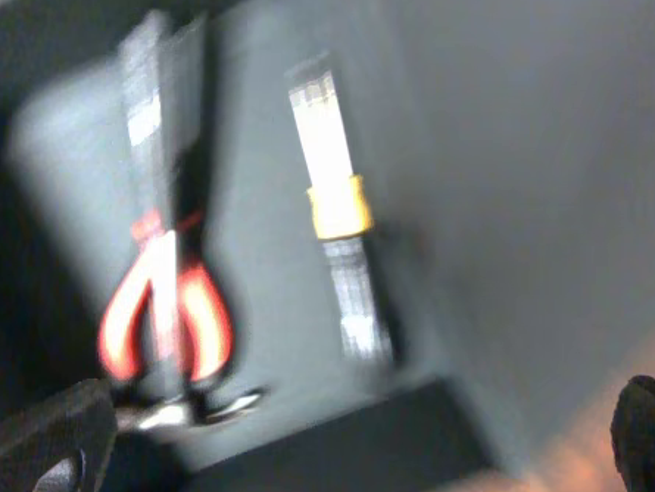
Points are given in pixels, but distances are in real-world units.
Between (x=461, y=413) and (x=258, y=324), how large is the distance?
3.97 inches

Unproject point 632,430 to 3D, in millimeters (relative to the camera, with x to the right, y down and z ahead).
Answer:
(54, 33, 83)

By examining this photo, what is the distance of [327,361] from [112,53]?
163 millimetres

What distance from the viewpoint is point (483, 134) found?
214 millimetres

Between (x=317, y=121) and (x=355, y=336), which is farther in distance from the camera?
(x=355, y=336)

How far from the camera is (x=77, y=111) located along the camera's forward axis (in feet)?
0.665

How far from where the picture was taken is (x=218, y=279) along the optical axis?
8.76 inches

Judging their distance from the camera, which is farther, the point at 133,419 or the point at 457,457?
the point at 133,419

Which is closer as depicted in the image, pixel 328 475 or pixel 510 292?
pixel 328 475

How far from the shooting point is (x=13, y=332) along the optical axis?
0.221m

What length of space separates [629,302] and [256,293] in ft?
0.607

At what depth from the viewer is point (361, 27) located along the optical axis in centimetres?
20.2

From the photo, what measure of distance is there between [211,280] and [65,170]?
0.258 feet

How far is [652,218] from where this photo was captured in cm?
22.6

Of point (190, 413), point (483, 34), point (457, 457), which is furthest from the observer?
point (190, 413)

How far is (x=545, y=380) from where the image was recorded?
243 millimetres

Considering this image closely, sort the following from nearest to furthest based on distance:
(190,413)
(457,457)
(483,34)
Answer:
(457,457) < (483,34) < (190,413)

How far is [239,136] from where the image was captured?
0.687 ft

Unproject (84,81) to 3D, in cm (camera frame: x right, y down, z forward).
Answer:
(-10.0, -6.8, 19.8)

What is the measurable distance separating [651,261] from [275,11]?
8.35 inches

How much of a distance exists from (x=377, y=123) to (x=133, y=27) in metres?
0.103

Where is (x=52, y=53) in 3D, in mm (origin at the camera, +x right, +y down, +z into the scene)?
(-95, -67, 166)

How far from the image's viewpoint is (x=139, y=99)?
20.2 centimetres
